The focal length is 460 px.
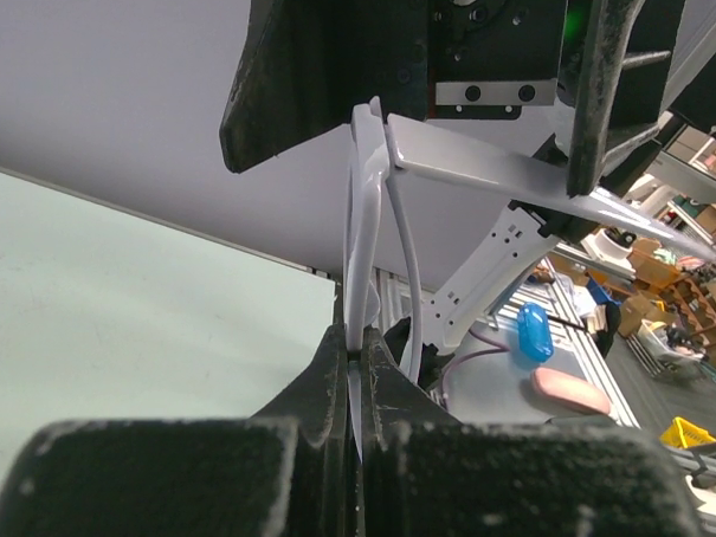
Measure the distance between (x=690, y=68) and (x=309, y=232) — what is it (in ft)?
2.14

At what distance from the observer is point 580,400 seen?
31.36 inches

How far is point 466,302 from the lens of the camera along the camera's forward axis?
1.753 ft

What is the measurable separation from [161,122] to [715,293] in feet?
11.09

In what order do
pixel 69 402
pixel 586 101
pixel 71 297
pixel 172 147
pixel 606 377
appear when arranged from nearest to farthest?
pixel 586 101, pixel 69 402, pixel 71 297, pixel 172 147, pixel 606 377

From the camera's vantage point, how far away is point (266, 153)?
0.504ft

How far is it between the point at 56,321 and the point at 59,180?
35.2 centimetres

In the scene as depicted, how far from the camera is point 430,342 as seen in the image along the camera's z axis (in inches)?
22.01

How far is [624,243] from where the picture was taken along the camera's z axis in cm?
136.5

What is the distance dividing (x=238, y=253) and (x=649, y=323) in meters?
2.77

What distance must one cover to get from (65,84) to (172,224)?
0.863ft

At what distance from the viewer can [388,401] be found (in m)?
0.08

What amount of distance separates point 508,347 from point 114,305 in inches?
26.87

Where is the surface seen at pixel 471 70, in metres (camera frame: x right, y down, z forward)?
(0.046, -0.080, 0.185)

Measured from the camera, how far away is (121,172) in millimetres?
790

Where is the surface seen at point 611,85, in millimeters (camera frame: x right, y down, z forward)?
(58, -42, 104)

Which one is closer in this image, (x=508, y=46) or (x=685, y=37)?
(x=508, y=46)

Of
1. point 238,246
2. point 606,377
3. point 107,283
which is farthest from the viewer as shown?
point 606,377

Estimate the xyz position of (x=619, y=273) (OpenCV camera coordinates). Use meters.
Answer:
(0.755, 0.015, 1.321)

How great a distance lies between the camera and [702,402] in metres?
2.64

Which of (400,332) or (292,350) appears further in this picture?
(292,350)

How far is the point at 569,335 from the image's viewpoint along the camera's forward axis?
1.03m
